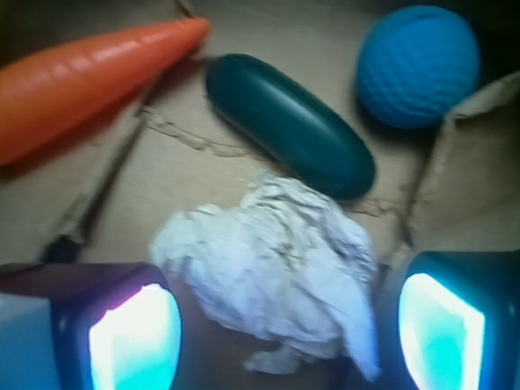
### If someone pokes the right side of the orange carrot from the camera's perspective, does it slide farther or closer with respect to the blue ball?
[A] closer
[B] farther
B

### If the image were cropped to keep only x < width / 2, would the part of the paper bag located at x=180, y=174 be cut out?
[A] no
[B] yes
A

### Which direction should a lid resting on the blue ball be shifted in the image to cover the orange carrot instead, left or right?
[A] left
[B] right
A

